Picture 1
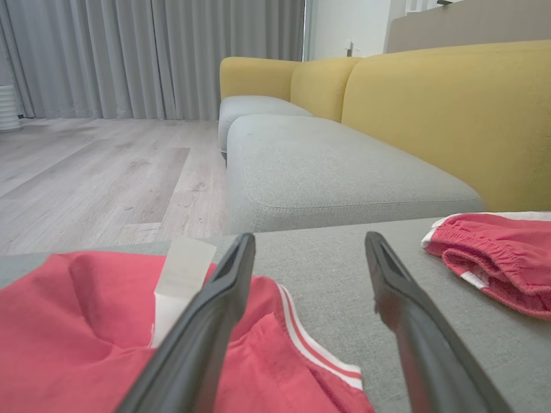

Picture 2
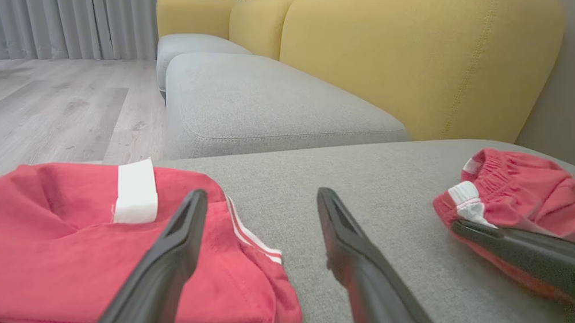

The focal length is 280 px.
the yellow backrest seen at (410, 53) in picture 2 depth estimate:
77.3 centimetres
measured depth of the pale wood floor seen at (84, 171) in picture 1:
163.1 centimetres
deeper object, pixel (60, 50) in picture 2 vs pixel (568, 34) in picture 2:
pixel (60, 50) in picture 2
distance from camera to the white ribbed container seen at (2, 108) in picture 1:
238.4 centimetres
